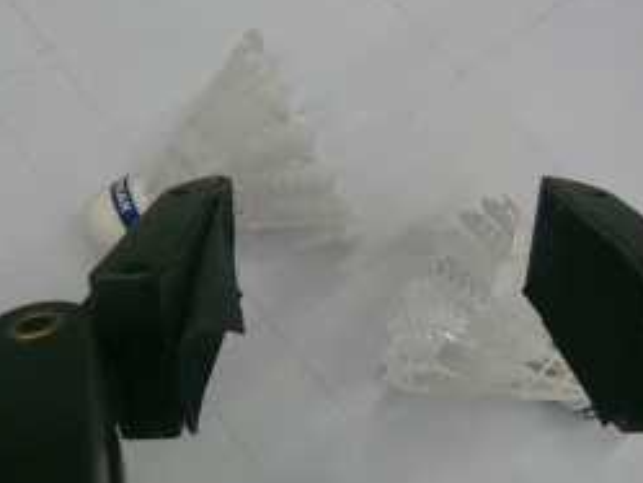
viewer distance to point (x=623, y=161) (centimeters) = 21.3
camera proximity the blue-banded cork located at (x=481, y=321) vs point (x=435, y=130) = blue-banded cork located at (x=481, y=321)
depth order point (x=145, y=9) vs point (x=285, y=331) - farther = point (x=145, y=9)
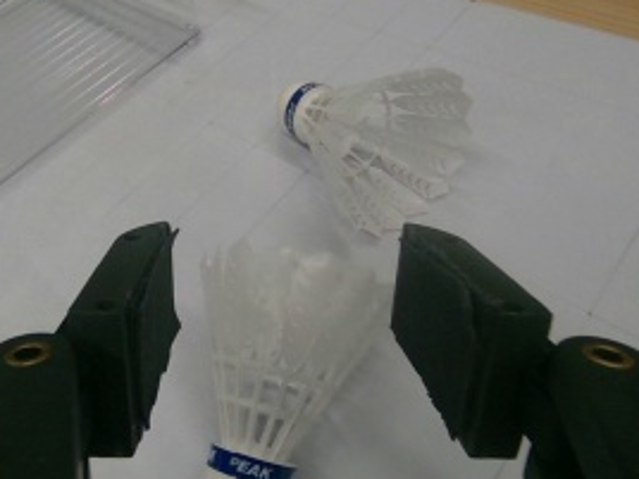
viewer distance to the shuttlecock located at (x=277, y=370) (centimeters) = 13.9
camera proximity point (x=613, y=127) vs point (x=394, y=434) = point (x=394, y=434)
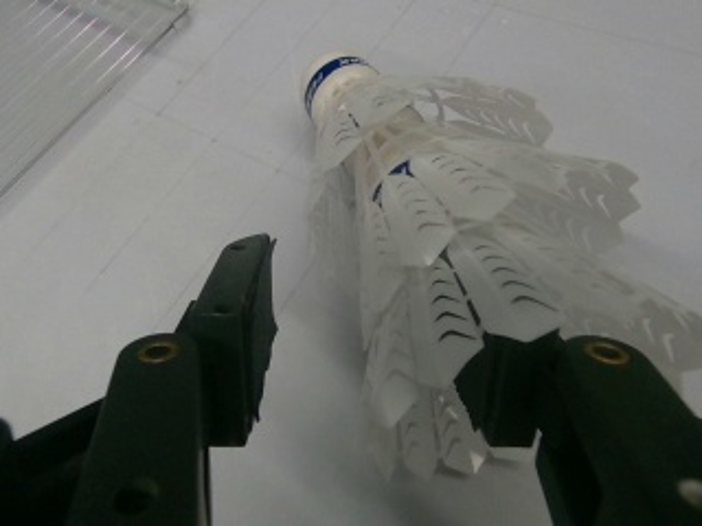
viewer distance to point (x=299, y=106) (centimeters) = 17.6
camera proximity point (x=621, y=172) vs point (x=409, y=62) = point (x=621, y=172)
